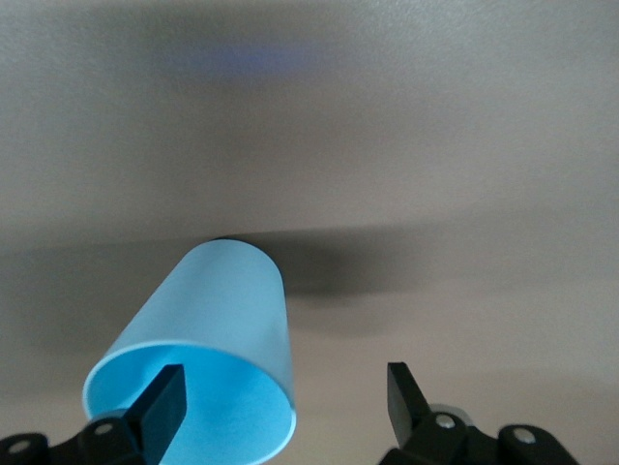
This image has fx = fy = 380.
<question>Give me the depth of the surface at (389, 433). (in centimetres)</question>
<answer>roughly 27.9 centimetres</answer>
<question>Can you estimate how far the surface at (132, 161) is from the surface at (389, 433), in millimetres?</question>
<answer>roughly 255 millimetres</answer>
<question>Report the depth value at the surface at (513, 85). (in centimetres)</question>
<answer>roughly 16.0 centimetres</answer>
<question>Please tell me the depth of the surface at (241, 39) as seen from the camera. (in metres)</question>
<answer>roughly 0.152 metres</answer>
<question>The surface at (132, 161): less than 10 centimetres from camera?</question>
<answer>no</answer>
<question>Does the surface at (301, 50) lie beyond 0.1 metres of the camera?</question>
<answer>yes</answer>
